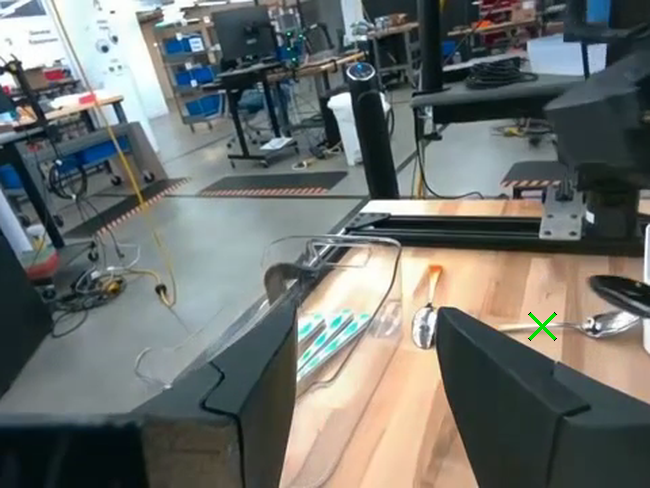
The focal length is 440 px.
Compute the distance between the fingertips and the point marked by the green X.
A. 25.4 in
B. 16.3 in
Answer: B. 16.3 in
